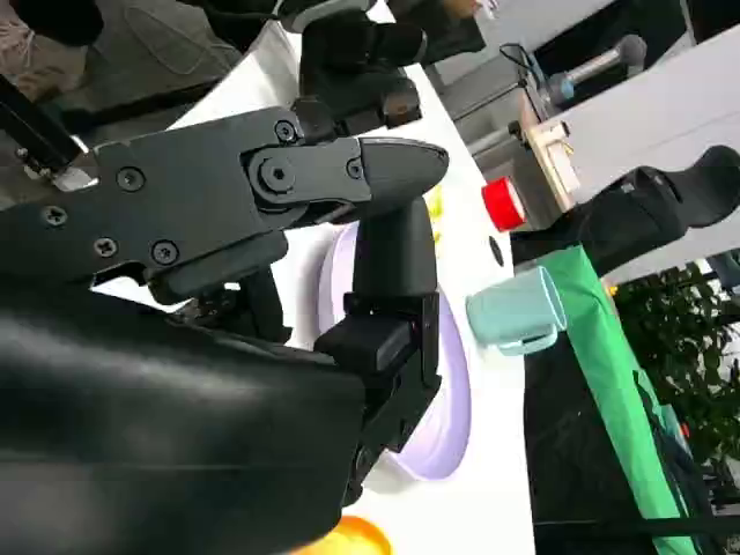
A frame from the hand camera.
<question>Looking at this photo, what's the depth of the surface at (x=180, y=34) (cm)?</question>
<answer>It's about 137.7 cm away.</answer>
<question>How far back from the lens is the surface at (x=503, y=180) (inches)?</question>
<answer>The depth is 31.5 in.</answer>
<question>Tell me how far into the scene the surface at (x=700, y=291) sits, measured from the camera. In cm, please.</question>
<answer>Looks like 356.0 cm.</answer>
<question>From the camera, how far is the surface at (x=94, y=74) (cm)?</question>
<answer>I'd estimate 110.3 cm.</answer>
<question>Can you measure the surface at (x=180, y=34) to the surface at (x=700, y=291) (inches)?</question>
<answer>About 155.9 in, straight-line.</answer>
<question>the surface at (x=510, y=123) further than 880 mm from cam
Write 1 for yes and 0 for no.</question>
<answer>1</answer>
